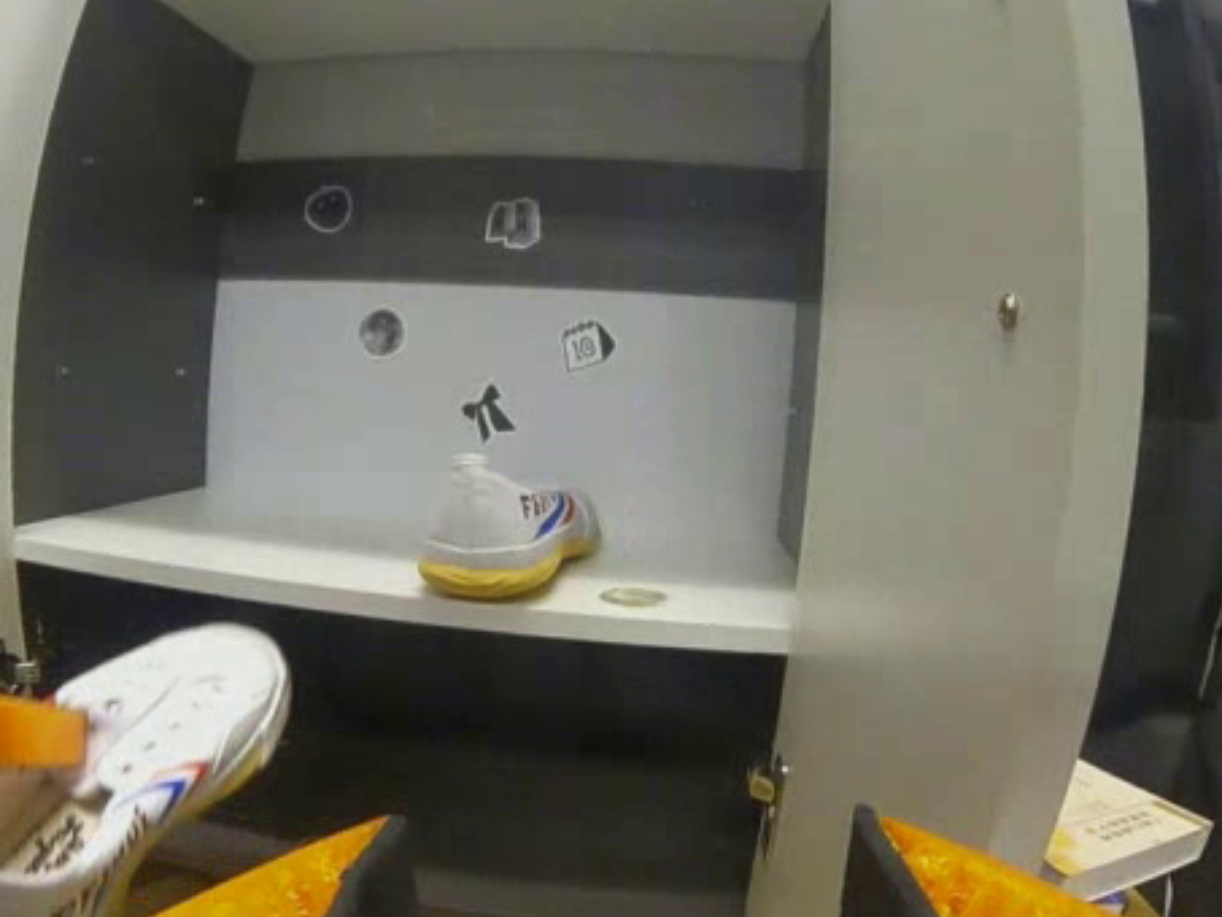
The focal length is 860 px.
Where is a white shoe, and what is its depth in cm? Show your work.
Position in the image: (508, 527)
Edge pixels: (436, 513), (561, 563)
Apparent size = √((561 - 436)² + (563 - 513)²) = 135 px
Actual size ≈ 6.9 cm
Depth = focal length · actual size / apparent size = 860 · 6.9 / 135 = 44.0 cm
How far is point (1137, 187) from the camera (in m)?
0.14
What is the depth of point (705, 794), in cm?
57.6
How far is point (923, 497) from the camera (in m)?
0.23
